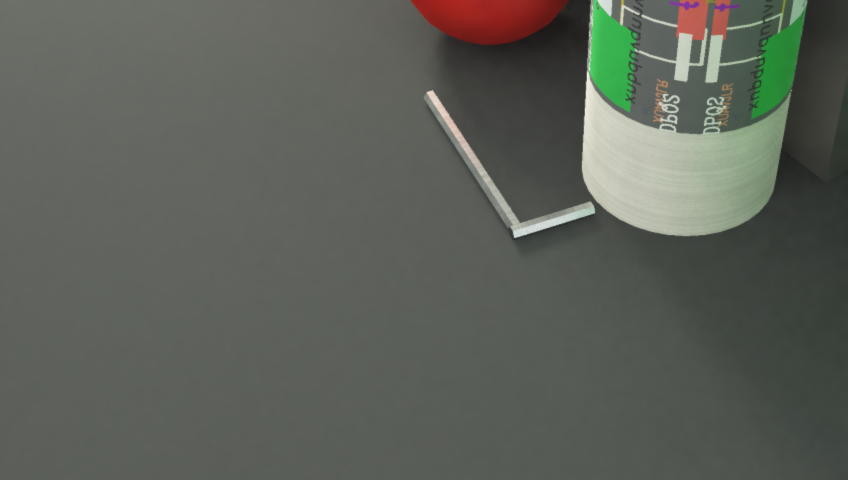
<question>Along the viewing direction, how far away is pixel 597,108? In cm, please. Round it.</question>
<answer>Close to 45 cm.</answer>
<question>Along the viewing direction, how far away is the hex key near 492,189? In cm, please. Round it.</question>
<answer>Close to 47 cm.</answer>
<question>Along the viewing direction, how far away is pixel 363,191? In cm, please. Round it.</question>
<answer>Close to 48 cm.</answer>
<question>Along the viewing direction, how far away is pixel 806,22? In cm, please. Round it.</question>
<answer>Close to 45 cm.</answer>
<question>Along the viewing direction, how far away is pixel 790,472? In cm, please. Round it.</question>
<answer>Close to 39 cm.</answer>
